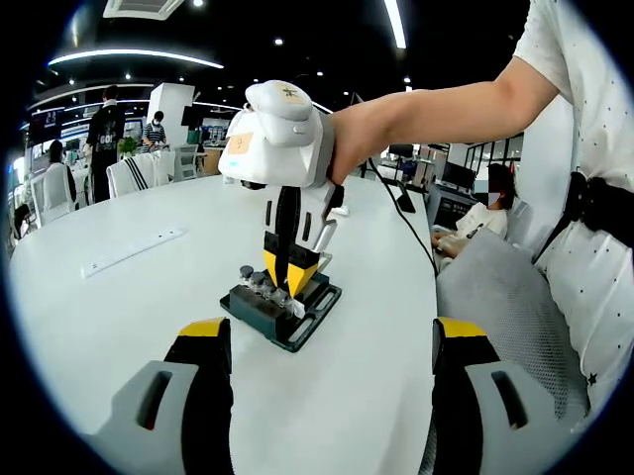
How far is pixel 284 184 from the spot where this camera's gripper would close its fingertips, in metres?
0.096

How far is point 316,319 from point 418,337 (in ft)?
0.513

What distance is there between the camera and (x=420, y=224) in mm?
754

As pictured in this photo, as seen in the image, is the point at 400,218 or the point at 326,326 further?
the point at 400,218

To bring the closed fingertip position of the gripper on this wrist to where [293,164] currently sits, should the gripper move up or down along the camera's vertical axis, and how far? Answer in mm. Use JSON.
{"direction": "up", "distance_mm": 102}

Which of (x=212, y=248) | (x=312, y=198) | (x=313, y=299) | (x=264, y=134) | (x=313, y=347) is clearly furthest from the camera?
(x=212, y=248)

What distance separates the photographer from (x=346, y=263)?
1.388 ft

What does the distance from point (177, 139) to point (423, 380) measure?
507.3 centimetres

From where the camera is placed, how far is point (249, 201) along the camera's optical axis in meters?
0.704

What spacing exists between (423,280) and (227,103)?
18.602 ft

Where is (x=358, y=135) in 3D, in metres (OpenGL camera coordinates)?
(0.026, 0.076, -0.150)

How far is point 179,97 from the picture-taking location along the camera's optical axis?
9.680ft

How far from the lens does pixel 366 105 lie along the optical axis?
147 millimetres

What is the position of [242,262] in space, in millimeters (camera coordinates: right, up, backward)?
(-157, -59, -368)

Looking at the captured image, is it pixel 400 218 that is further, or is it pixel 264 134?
pixel 400 218

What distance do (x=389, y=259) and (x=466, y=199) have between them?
2606mm

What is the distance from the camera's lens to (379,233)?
1.997ft

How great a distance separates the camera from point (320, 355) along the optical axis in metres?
0.221

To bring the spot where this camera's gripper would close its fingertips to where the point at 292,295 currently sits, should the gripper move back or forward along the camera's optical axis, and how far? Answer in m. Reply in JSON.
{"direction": "forward", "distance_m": 0.099}

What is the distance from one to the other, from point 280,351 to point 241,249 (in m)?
0.250

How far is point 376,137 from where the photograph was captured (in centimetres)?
15.4

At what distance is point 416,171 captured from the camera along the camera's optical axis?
3582 millimetres

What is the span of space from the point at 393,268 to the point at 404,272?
0.086ft

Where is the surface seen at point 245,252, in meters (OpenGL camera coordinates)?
(-0.163, -0.044, -0.400)

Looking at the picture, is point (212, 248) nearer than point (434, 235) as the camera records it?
Yes

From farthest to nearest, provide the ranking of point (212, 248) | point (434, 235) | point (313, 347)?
point (434, 235) → point (212, 248) → point (313, 347)

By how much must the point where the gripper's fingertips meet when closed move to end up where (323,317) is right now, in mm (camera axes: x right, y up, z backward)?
(-6, -61, -156)
